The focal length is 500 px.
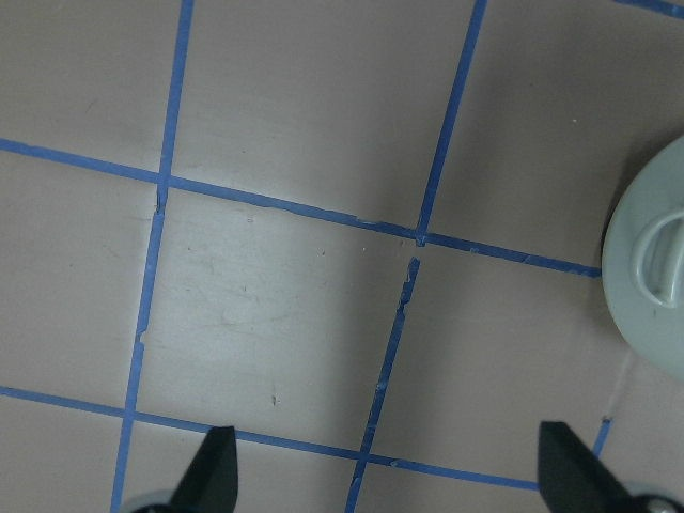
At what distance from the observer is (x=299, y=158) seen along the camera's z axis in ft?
1.45

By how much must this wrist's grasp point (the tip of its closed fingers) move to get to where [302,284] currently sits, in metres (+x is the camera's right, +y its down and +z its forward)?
(-0.052, -0.033, 0.307)

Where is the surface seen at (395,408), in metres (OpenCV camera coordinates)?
(0.051, 0.151, 0.499)

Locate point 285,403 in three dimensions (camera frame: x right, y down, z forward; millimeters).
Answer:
(-59, 144, 494)

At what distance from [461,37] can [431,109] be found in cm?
6.4

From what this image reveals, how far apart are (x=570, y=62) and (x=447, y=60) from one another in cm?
10.8

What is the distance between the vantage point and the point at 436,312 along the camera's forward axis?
1.566 ft

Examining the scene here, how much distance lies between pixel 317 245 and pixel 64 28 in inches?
11.04

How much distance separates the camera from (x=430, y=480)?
51.8 cm

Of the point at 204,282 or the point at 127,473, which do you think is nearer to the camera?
the point at 204,282

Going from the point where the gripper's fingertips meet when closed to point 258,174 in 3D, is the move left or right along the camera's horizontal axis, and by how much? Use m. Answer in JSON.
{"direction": "left", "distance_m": 0.090}

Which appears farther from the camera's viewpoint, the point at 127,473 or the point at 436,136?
the point at 127,473

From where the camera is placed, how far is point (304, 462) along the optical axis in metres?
0.51

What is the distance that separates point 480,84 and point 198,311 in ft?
1.08

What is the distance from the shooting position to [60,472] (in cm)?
50.4

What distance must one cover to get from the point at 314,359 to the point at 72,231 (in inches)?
9.97

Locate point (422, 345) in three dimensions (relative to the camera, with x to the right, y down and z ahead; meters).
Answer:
(0.076, 0.085, 0.485)

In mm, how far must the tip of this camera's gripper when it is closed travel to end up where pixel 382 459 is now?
382

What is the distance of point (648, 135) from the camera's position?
44.6 centimetres

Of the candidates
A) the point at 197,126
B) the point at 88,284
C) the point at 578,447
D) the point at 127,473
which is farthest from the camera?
the point at 127,473

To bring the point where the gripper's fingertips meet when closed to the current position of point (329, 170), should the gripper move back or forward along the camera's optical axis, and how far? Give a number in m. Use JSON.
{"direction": "forward", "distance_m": 0.285}

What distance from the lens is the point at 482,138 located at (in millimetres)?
443

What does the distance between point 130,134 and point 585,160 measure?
406mm

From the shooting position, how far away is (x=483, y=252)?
0.47 m

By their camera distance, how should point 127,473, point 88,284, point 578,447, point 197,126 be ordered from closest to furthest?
point 578,447 → point 197,126 → point 88,284 → point 127,473

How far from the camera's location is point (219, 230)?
454mm

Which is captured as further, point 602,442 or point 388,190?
point 602,442
